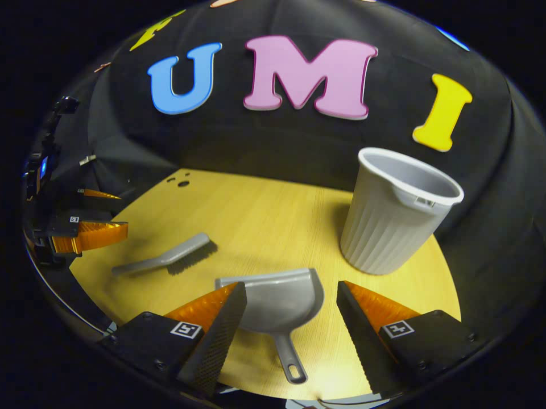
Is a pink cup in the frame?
No
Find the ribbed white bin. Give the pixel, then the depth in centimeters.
(x=399, y=212), 21.2 cm
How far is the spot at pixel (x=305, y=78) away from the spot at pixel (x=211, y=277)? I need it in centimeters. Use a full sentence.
The distance from the spot at pixel (x=305, y=78) to the spot at pixel (x=211, y=277) is 58.7 cm.
